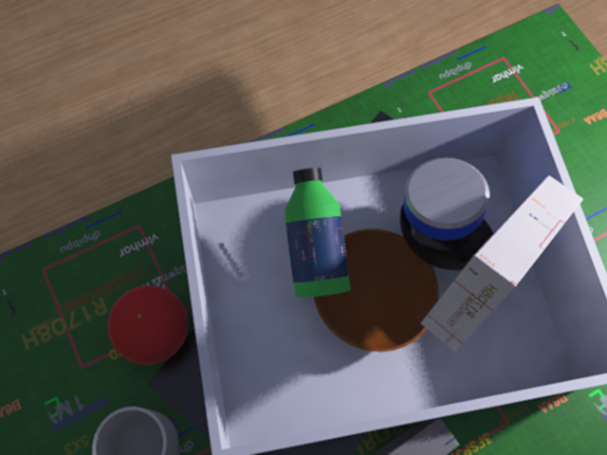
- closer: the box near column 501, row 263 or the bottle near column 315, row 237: The box
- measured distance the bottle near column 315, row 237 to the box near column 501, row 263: 0.186 m
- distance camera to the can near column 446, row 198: 0.610 m
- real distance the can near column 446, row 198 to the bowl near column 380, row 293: 0.141 m
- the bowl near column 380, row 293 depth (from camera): 0.684 m
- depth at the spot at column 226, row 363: 0.651 m
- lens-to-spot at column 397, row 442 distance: 0.595 m
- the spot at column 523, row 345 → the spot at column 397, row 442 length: 0.191 m
